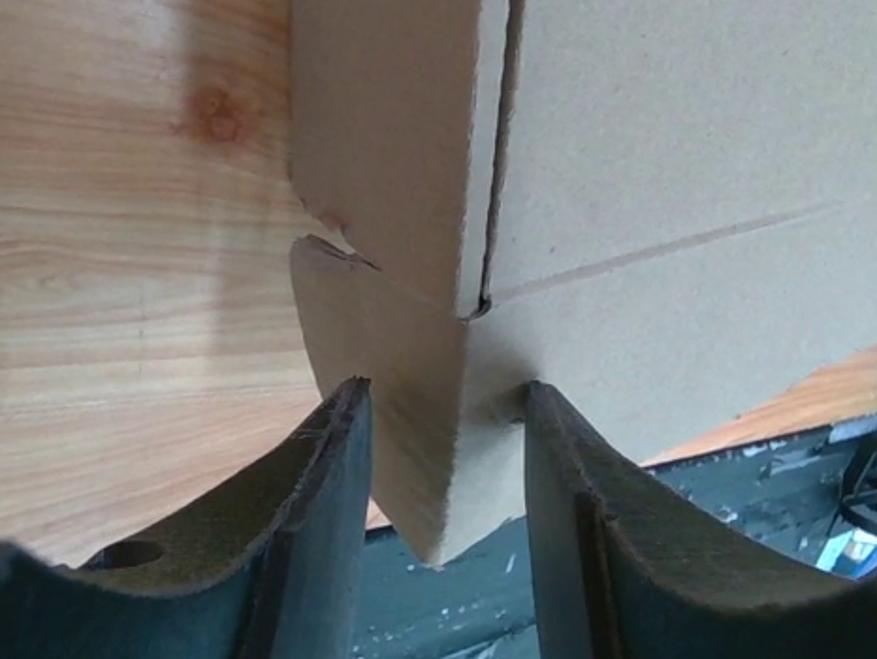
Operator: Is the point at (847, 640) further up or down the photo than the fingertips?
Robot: In the photo, the point at (847, 640) appears further down.
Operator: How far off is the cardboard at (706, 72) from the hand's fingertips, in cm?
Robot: My estimate: 7.2 cm.
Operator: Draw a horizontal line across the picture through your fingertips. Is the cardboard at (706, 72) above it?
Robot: Yes.
